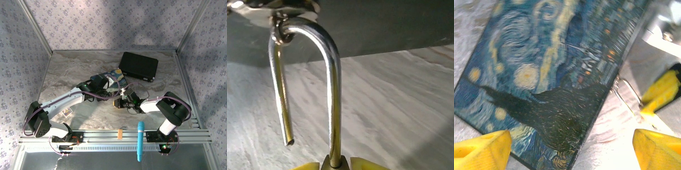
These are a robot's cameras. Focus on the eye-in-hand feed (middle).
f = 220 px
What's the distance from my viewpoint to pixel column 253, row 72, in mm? approximately 183mm
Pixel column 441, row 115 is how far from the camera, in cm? approximately 8.6cm
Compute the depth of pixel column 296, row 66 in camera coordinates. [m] approximately 0.146m
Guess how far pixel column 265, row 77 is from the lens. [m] approximately 0.170m
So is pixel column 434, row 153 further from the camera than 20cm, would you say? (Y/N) N
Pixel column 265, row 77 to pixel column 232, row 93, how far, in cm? approximately 5.7cm
